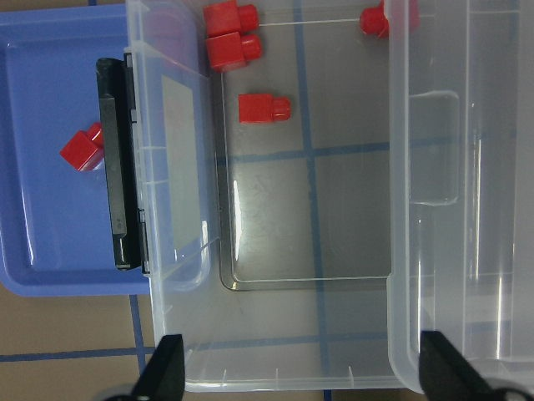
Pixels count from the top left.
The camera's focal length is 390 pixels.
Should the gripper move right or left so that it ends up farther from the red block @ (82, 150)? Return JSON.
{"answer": "right"}
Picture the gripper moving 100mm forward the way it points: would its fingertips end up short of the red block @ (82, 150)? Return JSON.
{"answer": true}
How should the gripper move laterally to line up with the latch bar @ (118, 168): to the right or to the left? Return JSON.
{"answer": "left"}
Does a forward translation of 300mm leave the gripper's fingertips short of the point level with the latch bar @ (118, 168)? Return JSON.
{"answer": false}
